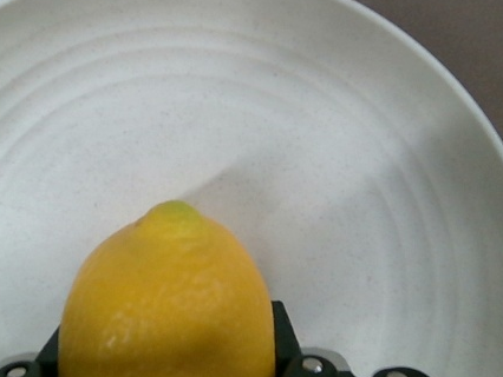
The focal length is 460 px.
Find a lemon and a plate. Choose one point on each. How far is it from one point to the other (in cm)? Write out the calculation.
Lemon: at (165, 355), depth: about 10.4 cm
Plate: at (122, 86), depth: about 15.2 cm
Difference across the image: about 7.1 cm
Depth difference = 15.2 - 10.4 = 4.8 cm
Distance = sqrt(difference across the image^2 + depth difference^2) = sqrt(7.1^2 + 4.8^2) = 8.6 cm
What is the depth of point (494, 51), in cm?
15.8
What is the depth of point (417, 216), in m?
0.149
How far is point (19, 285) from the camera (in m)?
0.163
